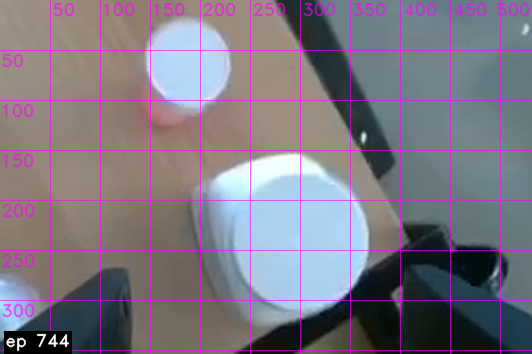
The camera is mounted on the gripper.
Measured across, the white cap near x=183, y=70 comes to 3 centimetres.
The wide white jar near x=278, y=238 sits 18 centimetres from the camera.
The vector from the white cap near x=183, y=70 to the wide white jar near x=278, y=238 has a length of 6 centimetres.
